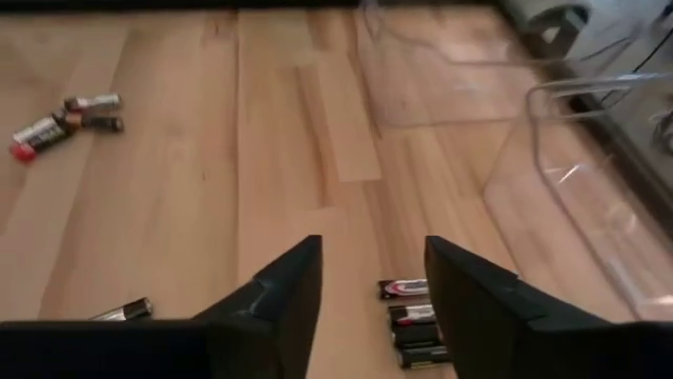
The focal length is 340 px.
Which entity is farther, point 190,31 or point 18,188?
point 190,31

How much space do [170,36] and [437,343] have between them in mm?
458

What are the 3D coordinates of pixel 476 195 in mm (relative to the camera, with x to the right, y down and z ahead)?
(131, 3, 324)

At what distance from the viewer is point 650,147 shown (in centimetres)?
35.4

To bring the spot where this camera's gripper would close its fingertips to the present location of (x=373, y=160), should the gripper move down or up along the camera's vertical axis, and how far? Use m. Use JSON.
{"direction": "up", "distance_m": 0.049}

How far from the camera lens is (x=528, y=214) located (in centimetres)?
31.6

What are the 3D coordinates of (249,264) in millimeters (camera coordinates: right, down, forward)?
(-71, 58, 270)

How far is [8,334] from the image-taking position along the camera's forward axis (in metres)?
0.035

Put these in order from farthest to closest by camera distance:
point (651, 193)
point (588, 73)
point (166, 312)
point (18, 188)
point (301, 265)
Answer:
point (588, 73) > point (651, 193) > point (18, 188) > point (166, 312) > point (301, 265)

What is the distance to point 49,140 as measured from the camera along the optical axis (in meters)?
0.319

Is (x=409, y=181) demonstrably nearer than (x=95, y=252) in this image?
No

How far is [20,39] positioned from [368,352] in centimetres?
52.7

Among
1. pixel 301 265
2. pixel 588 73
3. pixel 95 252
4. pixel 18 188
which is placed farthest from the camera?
pixel 588 73

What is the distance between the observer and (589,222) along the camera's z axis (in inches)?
12.40

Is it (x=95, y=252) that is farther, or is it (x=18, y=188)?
(x=18, y=188)

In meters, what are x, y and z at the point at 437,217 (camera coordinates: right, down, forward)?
(0.089, 0.023, 0.307)

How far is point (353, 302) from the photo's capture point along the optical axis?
259mm

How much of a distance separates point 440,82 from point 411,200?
0.180 metres

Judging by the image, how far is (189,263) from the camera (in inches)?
10.52

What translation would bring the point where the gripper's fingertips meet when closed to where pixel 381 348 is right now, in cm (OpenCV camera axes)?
(1.9, 9.3, 13.3)

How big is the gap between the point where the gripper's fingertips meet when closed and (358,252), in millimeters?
176

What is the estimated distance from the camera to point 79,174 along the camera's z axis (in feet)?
1.005

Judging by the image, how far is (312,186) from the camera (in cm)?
31.6

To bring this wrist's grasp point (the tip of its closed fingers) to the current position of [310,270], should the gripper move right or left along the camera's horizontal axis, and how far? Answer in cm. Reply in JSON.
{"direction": "left", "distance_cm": 1.8}

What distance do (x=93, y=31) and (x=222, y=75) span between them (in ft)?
0.624

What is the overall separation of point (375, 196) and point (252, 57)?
242mm

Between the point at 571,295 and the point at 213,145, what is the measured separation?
0.342 m
